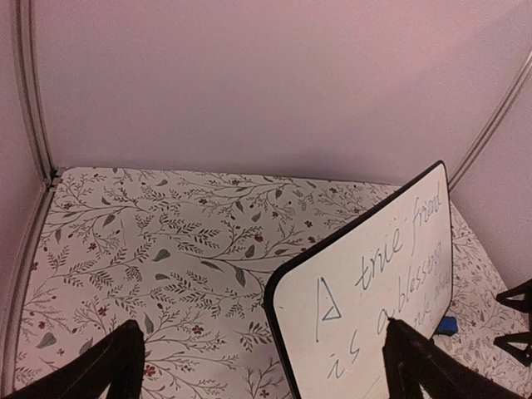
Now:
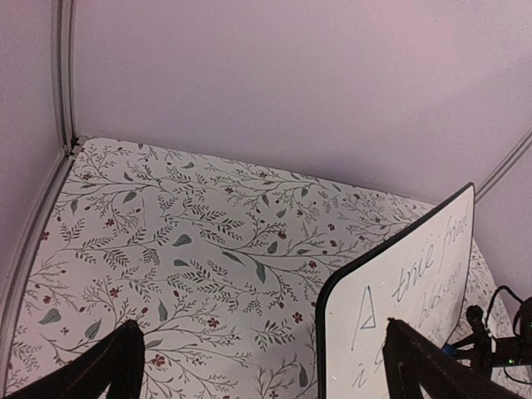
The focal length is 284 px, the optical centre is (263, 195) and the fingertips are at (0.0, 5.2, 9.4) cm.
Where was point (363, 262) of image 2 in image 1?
[310, 255]
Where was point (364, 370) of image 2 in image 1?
[339, 360]
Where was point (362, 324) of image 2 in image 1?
[323, 316]
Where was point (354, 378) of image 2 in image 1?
[329, 369]
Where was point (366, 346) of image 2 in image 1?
[335, 336]
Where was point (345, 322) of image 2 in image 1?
[301, 314]
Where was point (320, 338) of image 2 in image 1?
[275, 332]
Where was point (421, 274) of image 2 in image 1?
[389, 259]
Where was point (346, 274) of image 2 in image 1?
[291, 269]
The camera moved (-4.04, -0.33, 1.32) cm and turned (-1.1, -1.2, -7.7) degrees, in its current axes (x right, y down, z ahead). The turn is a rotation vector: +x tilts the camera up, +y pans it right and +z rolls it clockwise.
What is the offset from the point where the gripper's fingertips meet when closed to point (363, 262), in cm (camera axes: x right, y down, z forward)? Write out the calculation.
Match in image 1: (310, 255)
Lens distortion: too large to triangulate
Depth by eye ≈ 20.0 cm
Right of the camera ≈ 7.5 cm
Down from the camera ≈ 5.0 cm
From the fingertips = (right, down, depth) - fingertips = (7.5, 5.0, 20.0) - (0.0, 5.2, 9.4) = (7.5, -0.2, 10.6) cm
Would closing now pinch that exact spot? no
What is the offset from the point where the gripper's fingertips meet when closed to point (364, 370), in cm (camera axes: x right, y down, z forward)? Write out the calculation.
Match in image 1: (339, 360)
Lens distortion: too large to triangulate
Depth by eye ≈ 22.5 cm
Right of the camera ≈ 9.7 cm
Down from the camera ≈ 16.7 cm
From the fingertips = (right, down, depth) - fingertips = (9.7, 16.7, 22.5) - (0.0, 5.2, 9.4) = (9.7, 11.5, 13.1) cm
Would closing now pinch that exact spot? no
